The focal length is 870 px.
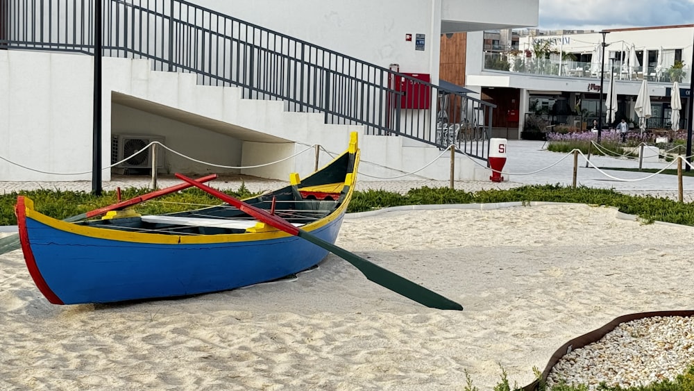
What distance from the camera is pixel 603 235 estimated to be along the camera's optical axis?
37.9 ft

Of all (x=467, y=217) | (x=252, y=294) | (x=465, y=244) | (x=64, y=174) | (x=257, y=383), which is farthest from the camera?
(x=64, y=174)

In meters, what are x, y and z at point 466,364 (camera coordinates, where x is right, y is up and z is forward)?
(0.81, -1.14, 5.85)

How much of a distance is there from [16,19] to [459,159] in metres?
9.16

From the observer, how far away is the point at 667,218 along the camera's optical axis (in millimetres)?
12492

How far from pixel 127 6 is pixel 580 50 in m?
53.3

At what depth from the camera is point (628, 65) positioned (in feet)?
166

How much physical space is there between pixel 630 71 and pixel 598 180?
1313 inches

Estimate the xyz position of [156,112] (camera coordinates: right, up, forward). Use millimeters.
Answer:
(-3817, 1669, 17375)

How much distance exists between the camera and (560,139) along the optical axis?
1492 inches

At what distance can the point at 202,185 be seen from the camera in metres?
7.39

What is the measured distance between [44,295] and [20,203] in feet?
2.80

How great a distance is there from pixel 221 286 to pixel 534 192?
28.6 ft

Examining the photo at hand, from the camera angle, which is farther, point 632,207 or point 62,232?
point 632,207

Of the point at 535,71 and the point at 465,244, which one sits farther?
the point at 535,71

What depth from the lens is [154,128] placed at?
18.1 m

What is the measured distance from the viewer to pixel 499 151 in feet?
58.4

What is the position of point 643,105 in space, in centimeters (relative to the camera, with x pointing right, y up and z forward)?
(1215, 369, 3550)

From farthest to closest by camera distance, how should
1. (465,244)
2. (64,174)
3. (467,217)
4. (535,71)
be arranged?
(535,71) → (64,174) → (467,217) → (465,244)

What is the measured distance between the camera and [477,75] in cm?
4684

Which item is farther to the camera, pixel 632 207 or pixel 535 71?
pixel 535 71

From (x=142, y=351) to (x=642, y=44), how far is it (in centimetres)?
6192

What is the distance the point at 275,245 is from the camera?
7.73 meters
